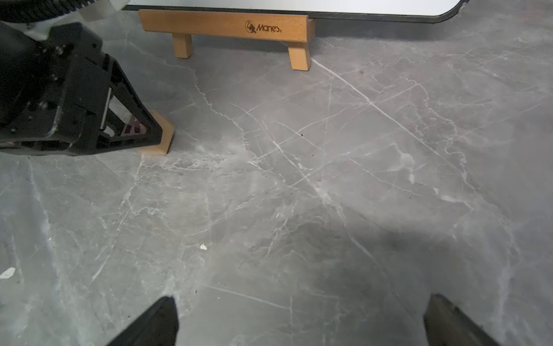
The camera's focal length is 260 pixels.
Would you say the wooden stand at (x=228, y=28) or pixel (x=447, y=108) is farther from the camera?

the wooden stand at (x=228, y=28)

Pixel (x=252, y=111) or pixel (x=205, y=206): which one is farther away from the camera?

pixel (x=252, y=111)

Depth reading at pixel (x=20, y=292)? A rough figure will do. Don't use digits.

twenty-four centimetres

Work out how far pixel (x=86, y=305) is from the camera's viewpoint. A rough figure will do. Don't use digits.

twenty-two centimetres

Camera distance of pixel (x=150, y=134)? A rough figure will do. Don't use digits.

twenty-three centimetres

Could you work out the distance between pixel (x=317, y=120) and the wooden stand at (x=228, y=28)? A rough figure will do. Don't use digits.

twelve centimetres

